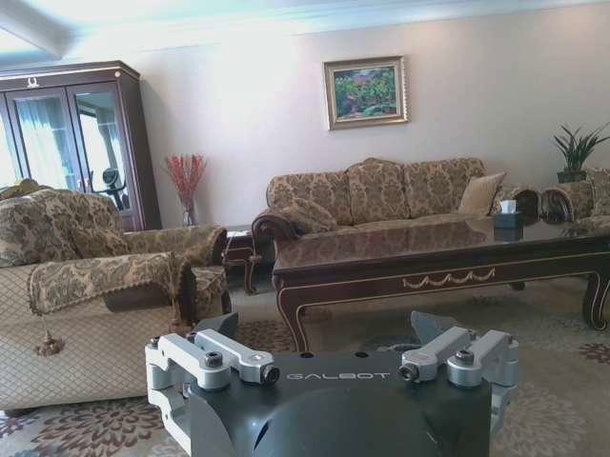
**Question:** Which has more distance from the camera: point (233,204) or point (561,383)?
**Answer:** Point (233,204).

**Question:** Nearer to camera: point (17,285), or point (541,95)?
**Answer:** Point (17,285).

**Question:** Looking at this photo, what's the depth of point (375,212)?
**Answer:** 3.49 m.

**Question:** Are the camera and point (530,83) more than 6.7 m apart? Write 1 for yes and 0 for no.
**Answer:** 0

**Question:** What is the depth value of point (481,187)?
**Answer:** 3.18 m.

